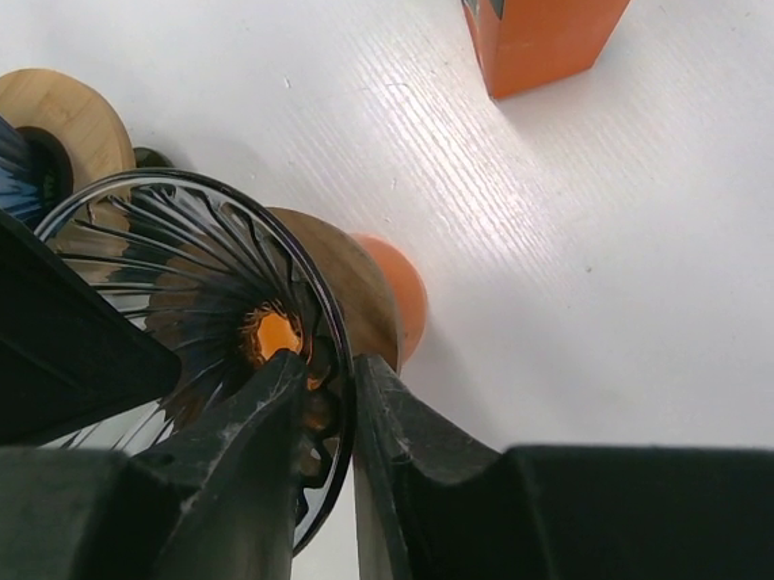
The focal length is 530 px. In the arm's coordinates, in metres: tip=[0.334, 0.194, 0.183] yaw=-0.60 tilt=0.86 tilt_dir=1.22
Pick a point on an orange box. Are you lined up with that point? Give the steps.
Orange box: pixel (540, 25)
Spot straight below the gripper: (328, 359)
Offset right in the picture ~ 0.061 m
Offset up in the picture ~ 0.124 m
Picture right, in the arm's axes = (cos(yaw), sin(yaw)) = (cos(-0.60), sin(-0.60)) = (0.825, -0.565)
Picture up, in the arm's axes = (-sin(yaw), cos(yaw)) = (0.565, 0.825)
Move = offset right * picture right + offset up * picture up = 0.061 * (0.825, -0.565) + 0.124 * (0.565, 0.825) = (0.120, 0.068) m
Goal = tip + move = (0.334, 0.194) + (0.120, 0.068) = (0.454, 0.262) m
Distance to move = sqrt(0.120**2 + 0.068**2) = 0.138 m
Lined up (within 0.02 m)? 0.138 >= 0.02, so no
